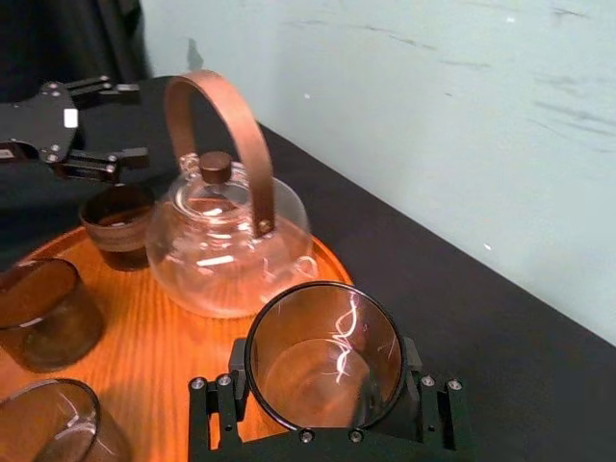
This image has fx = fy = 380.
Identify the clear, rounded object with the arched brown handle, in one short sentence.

It is a glass teapot.

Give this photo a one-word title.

Teatime

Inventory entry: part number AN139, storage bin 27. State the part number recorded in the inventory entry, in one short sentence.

The part number is AN139.

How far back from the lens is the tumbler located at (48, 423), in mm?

About 240 millimeters from the camera.

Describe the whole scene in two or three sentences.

A clear glass teapot sits on an orange-brown wooden tray with several dark-tinted cups around it, all on a black surface beside a pale, scuffed wall. A black gripper at the bottom edge holds one of the tinted cups, and another black gripper reaches in from the left.

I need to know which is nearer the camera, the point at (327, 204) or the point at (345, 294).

The point at (345, 294) sits closer.

